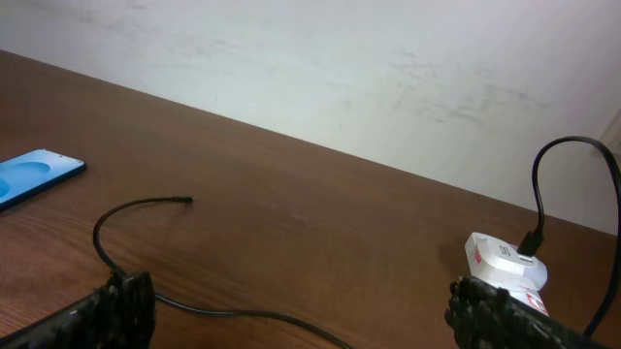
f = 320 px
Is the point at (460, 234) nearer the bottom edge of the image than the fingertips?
no
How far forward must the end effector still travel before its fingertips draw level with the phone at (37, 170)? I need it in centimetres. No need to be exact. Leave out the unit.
27
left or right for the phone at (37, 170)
left
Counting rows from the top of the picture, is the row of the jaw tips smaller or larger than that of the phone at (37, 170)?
larger
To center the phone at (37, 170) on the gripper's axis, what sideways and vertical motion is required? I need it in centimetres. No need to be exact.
left: 33, down: 8
